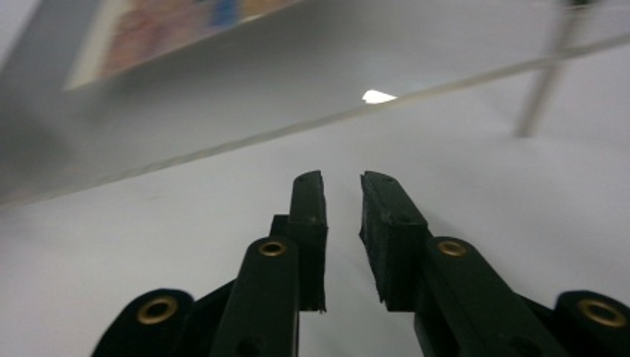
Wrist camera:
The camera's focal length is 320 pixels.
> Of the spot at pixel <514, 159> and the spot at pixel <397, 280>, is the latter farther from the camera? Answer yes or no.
no
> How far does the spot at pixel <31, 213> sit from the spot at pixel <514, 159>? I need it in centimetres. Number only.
24.7
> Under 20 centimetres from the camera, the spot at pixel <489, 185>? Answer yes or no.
yes
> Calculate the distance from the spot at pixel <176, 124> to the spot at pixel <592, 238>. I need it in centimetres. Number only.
20.7
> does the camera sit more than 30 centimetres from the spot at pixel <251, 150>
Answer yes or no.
no
